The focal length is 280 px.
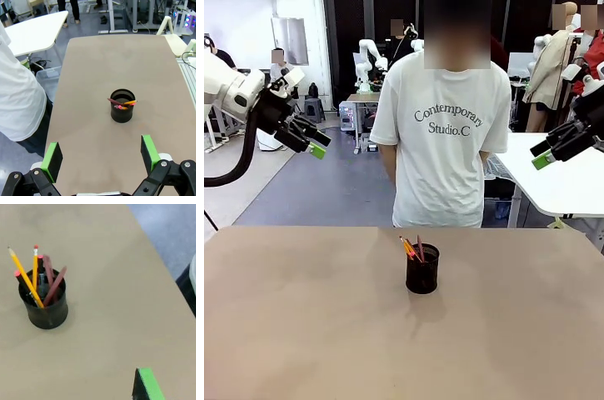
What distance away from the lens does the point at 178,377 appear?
0.508 m

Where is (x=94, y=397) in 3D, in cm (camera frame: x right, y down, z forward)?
(-0.2, 17.2, 48.3)

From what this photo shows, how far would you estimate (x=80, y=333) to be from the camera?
538 millimetres

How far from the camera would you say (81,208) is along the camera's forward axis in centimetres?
69.2

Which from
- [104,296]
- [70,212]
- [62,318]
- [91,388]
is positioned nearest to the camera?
[91,388]

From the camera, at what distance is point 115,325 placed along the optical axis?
21.62 inches

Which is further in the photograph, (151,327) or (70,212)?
(70,212)

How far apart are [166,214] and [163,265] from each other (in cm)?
155.1

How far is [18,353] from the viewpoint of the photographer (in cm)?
51.0

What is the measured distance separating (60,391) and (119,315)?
0.626 ft

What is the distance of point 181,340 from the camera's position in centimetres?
54.3

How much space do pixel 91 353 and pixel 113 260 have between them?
220mm

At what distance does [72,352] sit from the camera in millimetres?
520

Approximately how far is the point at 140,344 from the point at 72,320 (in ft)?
0.468

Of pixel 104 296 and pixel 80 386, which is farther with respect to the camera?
pixel 104 296

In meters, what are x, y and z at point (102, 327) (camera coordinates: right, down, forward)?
(0.010, 0.050, 0.546)

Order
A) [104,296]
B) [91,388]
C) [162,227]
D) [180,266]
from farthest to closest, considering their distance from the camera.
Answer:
1. [162,227]
2. [180,266]
3. [104,296]
4. [91,388]

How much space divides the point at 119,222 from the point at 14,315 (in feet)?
1.129

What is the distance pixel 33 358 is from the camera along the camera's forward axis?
20.00 inches

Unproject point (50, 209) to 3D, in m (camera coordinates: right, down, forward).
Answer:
(-0.118, -0.240, 0.685)

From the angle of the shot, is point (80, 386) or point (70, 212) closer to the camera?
point (80, 386)

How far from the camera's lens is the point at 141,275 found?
607 millimetres

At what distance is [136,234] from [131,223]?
37 millimetres
